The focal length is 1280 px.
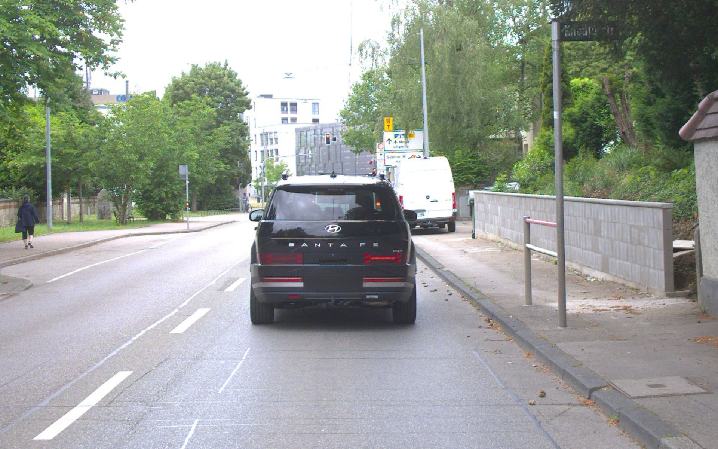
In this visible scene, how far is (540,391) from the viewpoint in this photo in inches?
363

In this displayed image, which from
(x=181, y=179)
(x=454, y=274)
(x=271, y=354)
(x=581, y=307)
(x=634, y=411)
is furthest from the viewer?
(x=181, y=179)

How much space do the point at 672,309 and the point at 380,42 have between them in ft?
157

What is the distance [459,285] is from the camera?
1969 centimetres

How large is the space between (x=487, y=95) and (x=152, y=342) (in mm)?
46573

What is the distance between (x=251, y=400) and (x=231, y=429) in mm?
1082

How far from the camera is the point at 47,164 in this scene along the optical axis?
6376 cm

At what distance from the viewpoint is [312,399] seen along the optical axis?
8.98 meters

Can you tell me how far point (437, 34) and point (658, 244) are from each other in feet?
137

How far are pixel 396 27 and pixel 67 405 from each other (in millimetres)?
54955

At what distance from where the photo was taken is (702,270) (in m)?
15.8

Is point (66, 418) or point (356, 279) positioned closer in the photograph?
point (66, 418)

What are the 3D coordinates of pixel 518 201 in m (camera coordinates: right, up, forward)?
(3.74, 0.43, 29.61)

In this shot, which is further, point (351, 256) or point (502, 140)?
point (502, 140)

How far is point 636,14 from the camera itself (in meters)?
11.8

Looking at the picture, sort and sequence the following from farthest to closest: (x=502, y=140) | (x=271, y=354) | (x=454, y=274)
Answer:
(x=502, y=140) > (x=454, y=274) > (x=271, y=354)

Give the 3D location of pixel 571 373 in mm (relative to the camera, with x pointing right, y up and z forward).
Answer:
(1684, -1196, 10032)

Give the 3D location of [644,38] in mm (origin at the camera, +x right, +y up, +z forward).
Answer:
(2552, 1603, 11382)

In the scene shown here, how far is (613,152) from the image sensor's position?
110 ft

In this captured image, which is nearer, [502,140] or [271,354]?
[271,354]

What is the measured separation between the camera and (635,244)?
57.9ft

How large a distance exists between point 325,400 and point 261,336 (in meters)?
4.07

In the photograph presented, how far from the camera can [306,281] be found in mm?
13407
